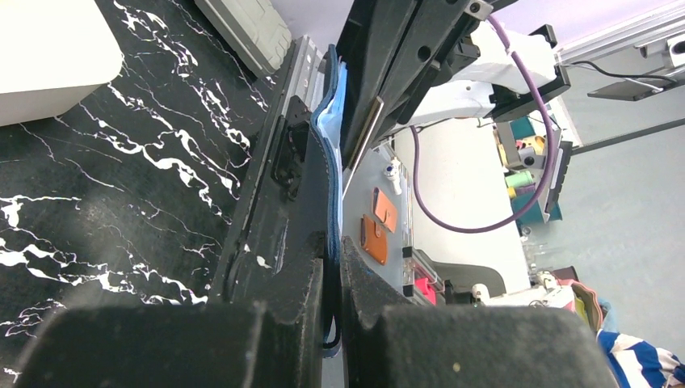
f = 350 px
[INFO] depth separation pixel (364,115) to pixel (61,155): 9.7 centimeters
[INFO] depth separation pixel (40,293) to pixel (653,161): 214.5 centimeters
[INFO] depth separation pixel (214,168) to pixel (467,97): 7.7 centimeters
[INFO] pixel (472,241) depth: 249.9 centimeters
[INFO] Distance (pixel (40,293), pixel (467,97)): 54.1 centimeters
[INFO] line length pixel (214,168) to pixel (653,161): 308.3 centimeters
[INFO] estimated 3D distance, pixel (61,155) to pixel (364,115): 27.0 centimeters
